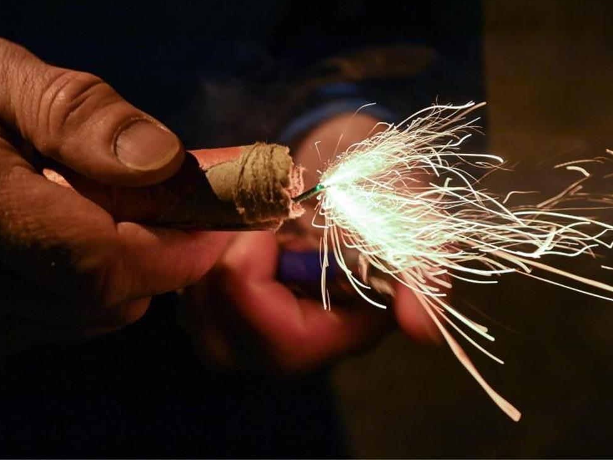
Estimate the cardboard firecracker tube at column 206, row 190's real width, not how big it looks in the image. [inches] My estimate is 0.8 in.
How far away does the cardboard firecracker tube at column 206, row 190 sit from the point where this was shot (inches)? Close to 5.9 in.
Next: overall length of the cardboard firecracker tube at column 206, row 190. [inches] I'd guess 2.7 in.
